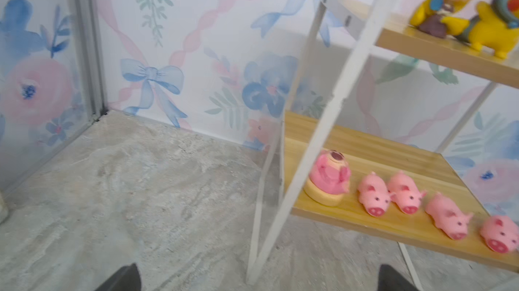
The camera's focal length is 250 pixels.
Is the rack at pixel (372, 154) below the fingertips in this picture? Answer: no
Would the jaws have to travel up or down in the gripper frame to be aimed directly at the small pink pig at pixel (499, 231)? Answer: down
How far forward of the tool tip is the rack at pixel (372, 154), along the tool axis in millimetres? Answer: approximately 262 mm
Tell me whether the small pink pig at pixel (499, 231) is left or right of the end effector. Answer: right
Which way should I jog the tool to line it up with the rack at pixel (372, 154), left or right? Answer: right
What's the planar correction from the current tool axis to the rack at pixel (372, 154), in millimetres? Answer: right by 178 mm and down by 106 mm
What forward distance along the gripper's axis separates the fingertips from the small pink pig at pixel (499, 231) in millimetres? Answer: approximately 138 mm
